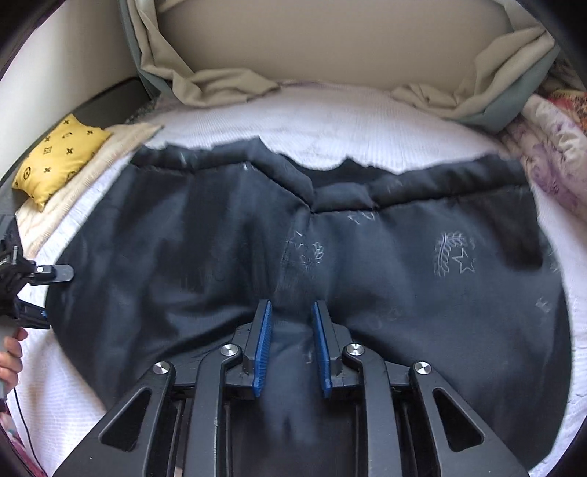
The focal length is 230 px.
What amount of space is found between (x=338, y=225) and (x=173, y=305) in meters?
0.117

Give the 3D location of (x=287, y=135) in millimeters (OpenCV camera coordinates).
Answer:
(-5, -212, 380)

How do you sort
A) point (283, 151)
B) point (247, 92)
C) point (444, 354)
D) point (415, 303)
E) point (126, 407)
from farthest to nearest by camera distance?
point (247, 92), point (283, 151), point (415, 303), point (444, 354), point (126, 407)

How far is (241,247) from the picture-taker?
13.5 centimetres

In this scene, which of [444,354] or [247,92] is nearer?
[444,354]

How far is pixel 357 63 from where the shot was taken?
52.5 centimetres

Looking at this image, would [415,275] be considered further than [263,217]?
No

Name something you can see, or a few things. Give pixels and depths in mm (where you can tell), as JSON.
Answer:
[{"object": "black padded jacket", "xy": [404, 275], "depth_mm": 114}, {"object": "yellow cushion", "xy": [59, 158]}]

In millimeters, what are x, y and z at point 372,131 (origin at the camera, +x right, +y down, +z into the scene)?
(157, -227, 370)

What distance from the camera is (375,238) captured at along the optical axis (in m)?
0.131

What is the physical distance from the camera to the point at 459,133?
365mm

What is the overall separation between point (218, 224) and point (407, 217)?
0.408ft

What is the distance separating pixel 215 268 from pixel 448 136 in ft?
1.700

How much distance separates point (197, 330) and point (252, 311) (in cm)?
3.4

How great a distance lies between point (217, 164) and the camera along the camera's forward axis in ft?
0.550

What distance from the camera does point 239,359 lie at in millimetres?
73

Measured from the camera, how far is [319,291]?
0.405ft

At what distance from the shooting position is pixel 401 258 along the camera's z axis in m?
0.120
